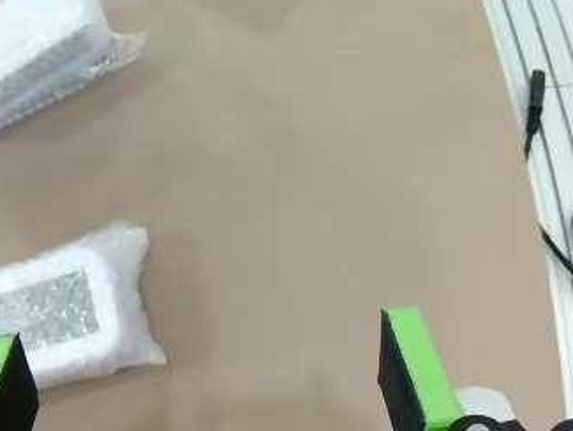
pixel x=554, y=384 z-depth = 0.408 m.
distance from camera to pixel x=164, y=384 = 0.417 m.
pixel x=332, y=106 camera depth = 0.468 m.
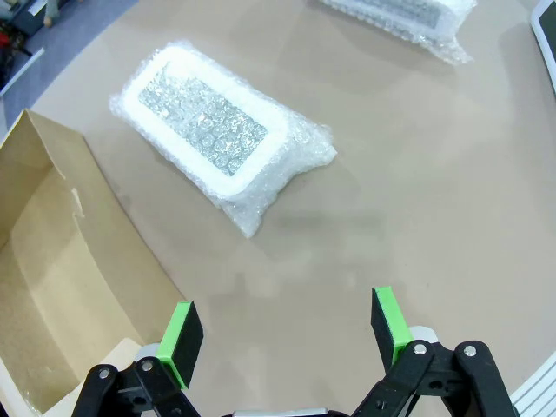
pixel x=520, y=155 z-depth = 0.223 m.
distance from camera to the wrapped clock near x=204, y=131 = 0.211 m.
pixel x=168, y=195 camera depth = 0.272 m.
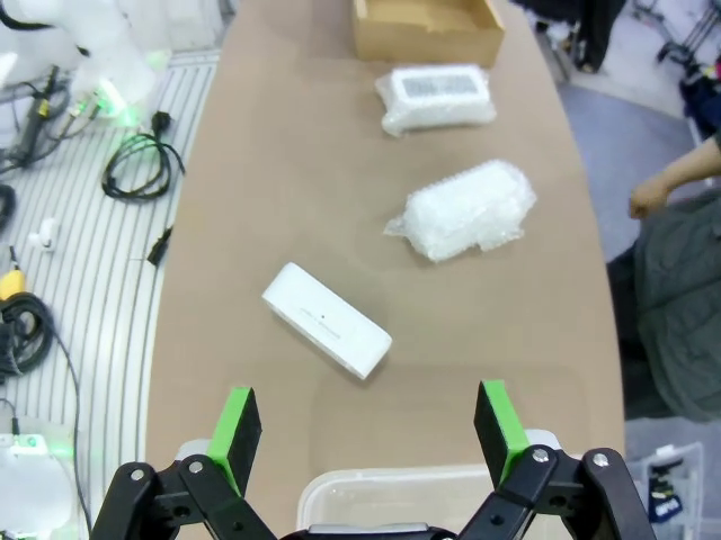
the open brown cardboard box near x=428, y=28 z-depth = 0.558 m.
distance from camera to the bare white clock near x=328, y=318 = 0.396 m.
pixel x=109, y=63 camera depth = 0.606 m.
